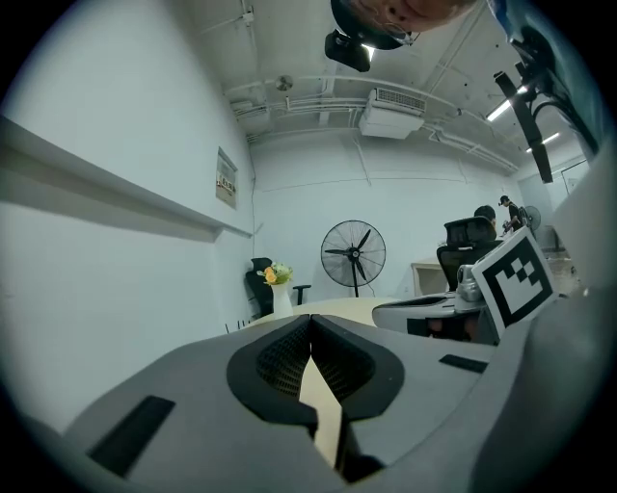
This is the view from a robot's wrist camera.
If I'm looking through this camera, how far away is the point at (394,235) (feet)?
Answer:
7
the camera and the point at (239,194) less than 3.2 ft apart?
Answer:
Nope.
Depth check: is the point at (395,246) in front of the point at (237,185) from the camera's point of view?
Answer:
Nope.
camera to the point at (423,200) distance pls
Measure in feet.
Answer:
7
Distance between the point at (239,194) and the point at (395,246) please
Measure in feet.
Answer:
8
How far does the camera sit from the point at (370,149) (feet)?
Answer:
7
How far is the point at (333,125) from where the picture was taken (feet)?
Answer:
7
